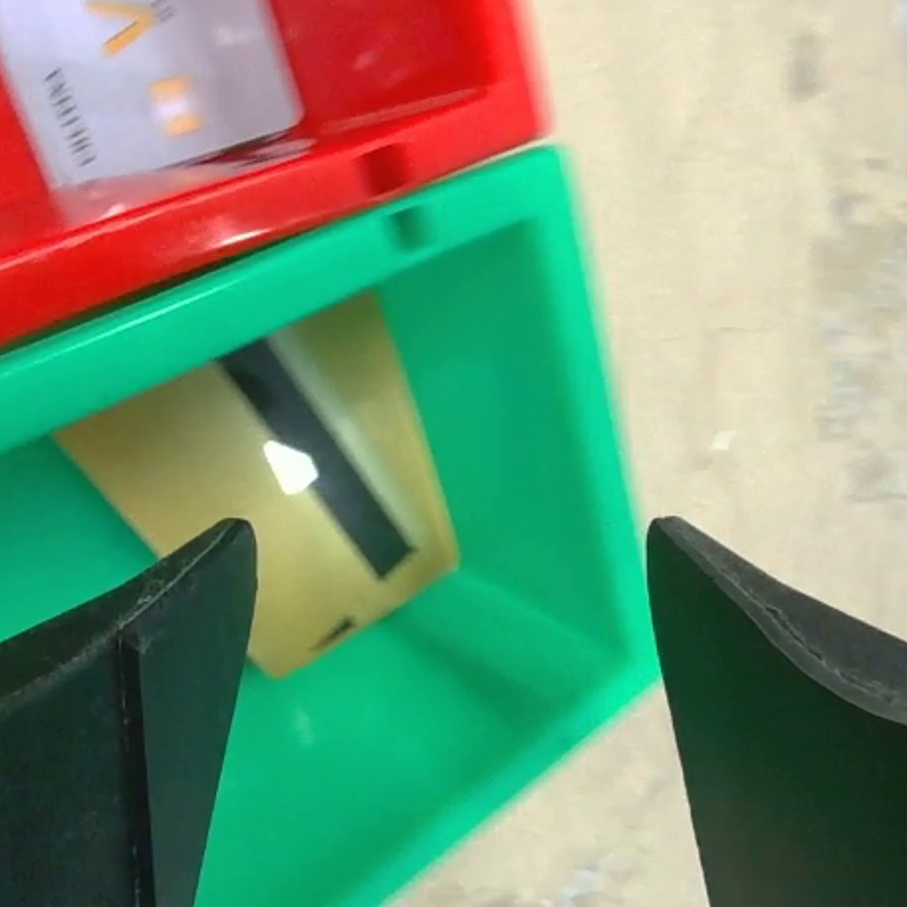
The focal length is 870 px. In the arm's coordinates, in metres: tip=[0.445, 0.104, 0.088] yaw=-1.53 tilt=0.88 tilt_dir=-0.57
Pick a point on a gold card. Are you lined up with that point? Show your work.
Gold card: pixel (276, 439)
Where the gripper would land, going straight down: (293, 462)
Error right in the picture ≈ -0.004 m
Error up in the picture ≈ 0.005 m
Picture right, in the arm's axes = (cos(yaw), sin(yaw)) = (cos(-1.53), sin(-1.53)) = (0.041, -0.999)
Picture up, in the arm's axes = (-sin(yaw), cos(yaw)) = (0.999, 0.041)
Move = error right · picture right + error up · picture up = -0.004 · (0.041, -0.999) + 0.005 · (0.999, 0.041) = (0.005, 0.004) m
Target = tip + move = (0.445, 0.104) + (0.005, 0.004) = (0.450, 0.108) m
Length of the move = √(0.005² + 0.004²) = 0.006 m
Lined up (within 0.02 m)? 0.006 < 0.02, so yes
